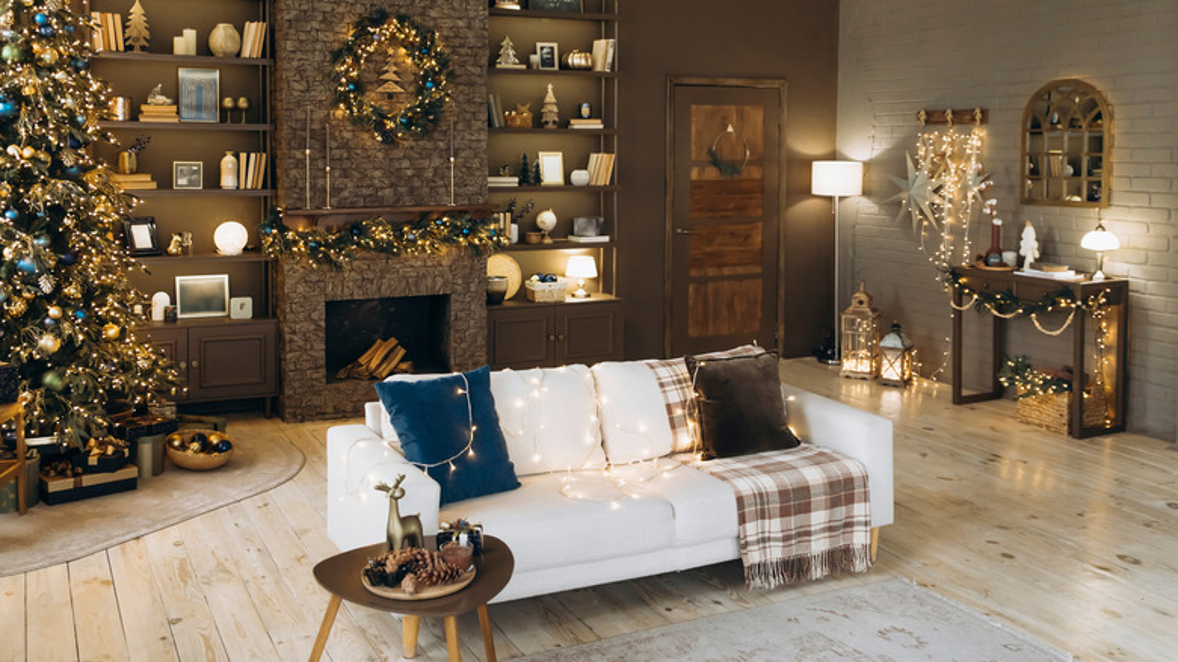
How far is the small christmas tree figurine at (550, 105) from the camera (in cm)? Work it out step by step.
Edge pixels: (549, 83), (549, 128)
True size ≈ 31.5 cm
Apparent size = 128 - 83 = 45 px
Focal length ≈ 1190 px
Distance = focal length · true size / apparent size = 1190 · 31.5 / 45 = 833.0 cm
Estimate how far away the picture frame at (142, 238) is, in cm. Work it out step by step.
Edge pixels: (141, 217), (141, 256)
True size ≈ 23.3 cm
Apparent size = 256 - 217 = 39 px
Distance = focal length · true size / apparent size = 1190 · 23.3 / 39 = 710.9 cm
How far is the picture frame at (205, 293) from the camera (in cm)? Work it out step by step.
Edge pixels: (175, 296), (229, 297)
True size ≈ 33.4 cm
Apparent size = √((229 - 175)² + (297 - 296)²) = 54 px
Distance = focal length · true size / apparent size = 1190 · 33.4 / 54 = 736.0 cm
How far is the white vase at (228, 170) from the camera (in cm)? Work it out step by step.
Edge pixels: (229, 150), (228, 189)
True size ≈ 23.4 cm
Apparent size = √((229 - 228)² + (189 - 150)²) = 39 px
Distance = focal length · true size / apparent size = 1190 · 23.4 / 39 = 714.0 cm
